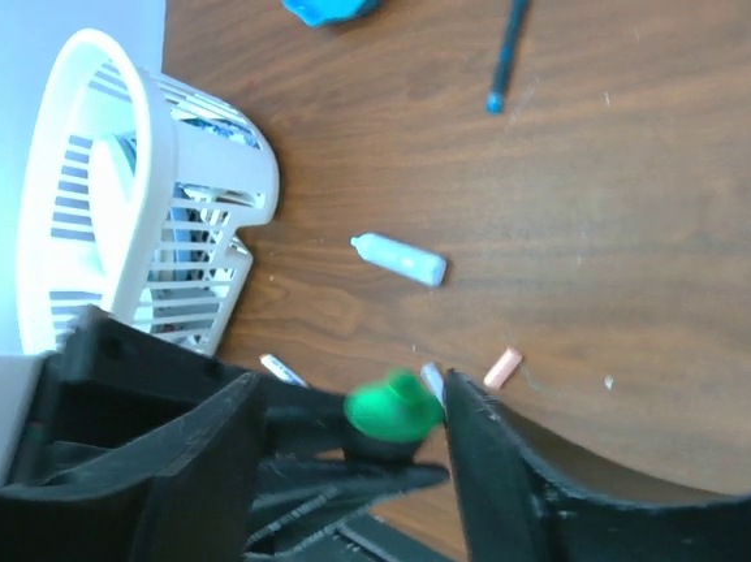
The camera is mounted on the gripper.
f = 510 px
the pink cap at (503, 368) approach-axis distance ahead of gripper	11.8 cm
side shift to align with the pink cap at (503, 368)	10.1 cm right
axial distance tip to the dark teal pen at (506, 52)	28.6 cm
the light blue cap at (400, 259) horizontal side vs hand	right
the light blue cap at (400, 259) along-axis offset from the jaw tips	21.7 cm
